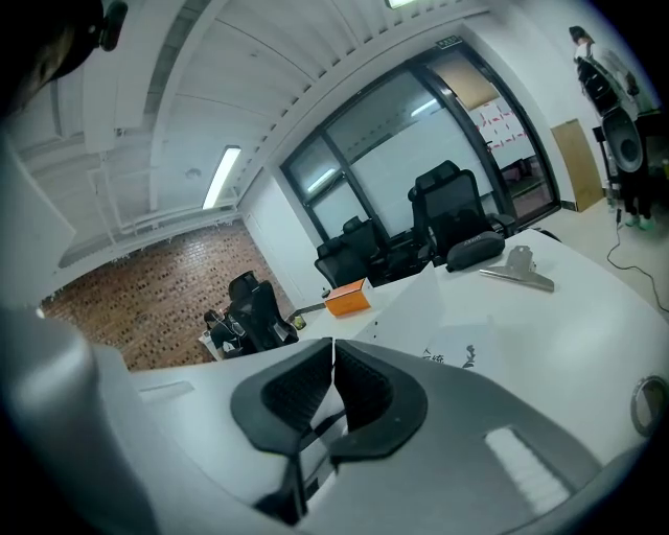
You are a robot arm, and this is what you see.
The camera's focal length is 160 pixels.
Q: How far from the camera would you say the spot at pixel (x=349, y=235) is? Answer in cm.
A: ~218.5 centimeters
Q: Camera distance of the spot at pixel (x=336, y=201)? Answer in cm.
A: ~234.3 centimeters
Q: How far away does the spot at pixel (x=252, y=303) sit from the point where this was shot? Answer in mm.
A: ~1166 millimeters
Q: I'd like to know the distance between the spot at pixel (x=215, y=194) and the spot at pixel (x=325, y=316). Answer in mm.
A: ~2385 millimeters
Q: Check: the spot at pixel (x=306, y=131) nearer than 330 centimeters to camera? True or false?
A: true
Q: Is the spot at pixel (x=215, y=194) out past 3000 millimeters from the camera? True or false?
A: false
